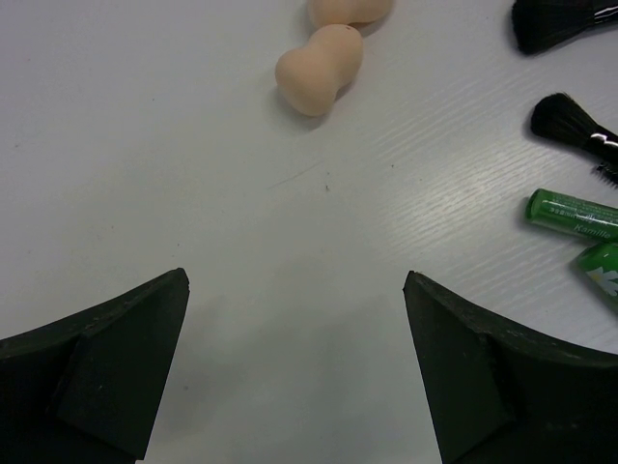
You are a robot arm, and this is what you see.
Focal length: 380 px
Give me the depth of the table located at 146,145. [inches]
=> 9.9
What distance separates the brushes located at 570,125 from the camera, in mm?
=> 207
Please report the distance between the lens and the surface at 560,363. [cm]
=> 6.1
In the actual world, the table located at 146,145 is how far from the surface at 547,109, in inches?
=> 9.7
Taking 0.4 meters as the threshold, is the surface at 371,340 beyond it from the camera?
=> no
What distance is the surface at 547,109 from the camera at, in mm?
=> 210
